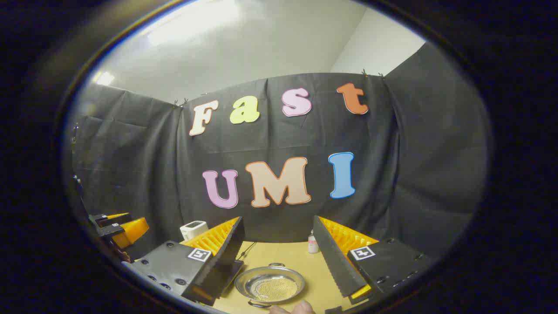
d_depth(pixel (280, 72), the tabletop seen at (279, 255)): 87.8 centimeters
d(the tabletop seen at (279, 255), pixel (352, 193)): 62.3 centimeters
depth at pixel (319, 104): 81.8 centimeters
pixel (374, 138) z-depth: 75.7 centimeters
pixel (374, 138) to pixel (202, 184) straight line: 122.4 centimeters
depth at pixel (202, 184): 87.2 centimeters
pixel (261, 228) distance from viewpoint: 83.1 centimeters
